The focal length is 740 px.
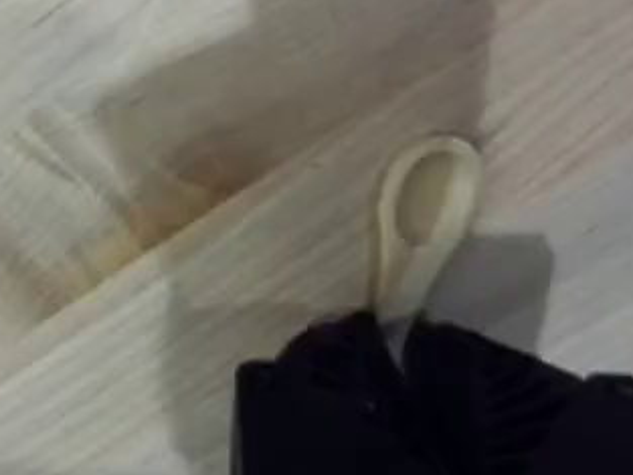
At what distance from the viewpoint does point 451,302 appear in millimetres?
215

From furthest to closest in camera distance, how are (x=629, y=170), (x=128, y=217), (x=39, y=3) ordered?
(x=629, y=170) > (x=128, y=217) > (x=39, y=3)

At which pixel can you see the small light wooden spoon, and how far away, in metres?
[419,219], 0.199 metres

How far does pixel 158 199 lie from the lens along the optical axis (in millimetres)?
188

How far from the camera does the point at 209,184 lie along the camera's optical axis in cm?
18.9

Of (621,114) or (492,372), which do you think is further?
(621,114)

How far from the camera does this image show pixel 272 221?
0.642 feet

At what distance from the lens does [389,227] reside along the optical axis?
19.7cm

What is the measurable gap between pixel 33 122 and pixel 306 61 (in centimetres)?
6.8

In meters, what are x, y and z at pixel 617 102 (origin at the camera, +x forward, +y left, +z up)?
(0.203, -0.076, 0.034)

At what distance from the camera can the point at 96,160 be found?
18.1cm

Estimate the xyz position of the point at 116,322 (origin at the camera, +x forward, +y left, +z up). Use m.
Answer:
(0.197, 0.055, -0.023)

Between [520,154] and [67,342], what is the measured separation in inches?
5.18

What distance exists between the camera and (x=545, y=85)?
7.77 inches

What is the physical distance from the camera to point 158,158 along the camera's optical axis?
0.604 ft

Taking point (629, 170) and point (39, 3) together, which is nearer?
point (39, 3)

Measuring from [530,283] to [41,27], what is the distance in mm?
147

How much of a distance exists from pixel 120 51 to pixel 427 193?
3.34 inches
